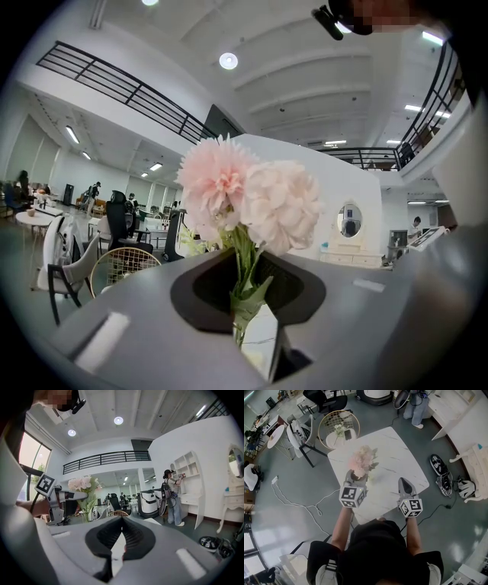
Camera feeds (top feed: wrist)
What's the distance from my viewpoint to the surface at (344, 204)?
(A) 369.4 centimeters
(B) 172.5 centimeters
(B) 172.5 centimeters
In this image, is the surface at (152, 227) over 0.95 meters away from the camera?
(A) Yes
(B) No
(A) Yes
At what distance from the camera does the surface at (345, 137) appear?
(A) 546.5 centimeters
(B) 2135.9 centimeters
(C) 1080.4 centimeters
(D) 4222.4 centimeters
(A) 546.5 centimeters
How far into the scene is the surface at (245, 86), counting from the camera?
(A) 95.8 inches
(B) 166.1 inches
(B) 166.1 inches
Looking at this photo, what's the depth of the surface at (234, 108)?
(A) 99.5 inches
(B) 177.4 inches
(B) 177.4 inches
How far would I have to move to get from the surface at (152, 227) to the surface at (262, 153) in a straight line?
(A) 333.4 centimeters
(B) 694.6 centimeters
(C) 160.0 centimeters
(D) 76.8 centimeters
(A) 333.4 centimeters
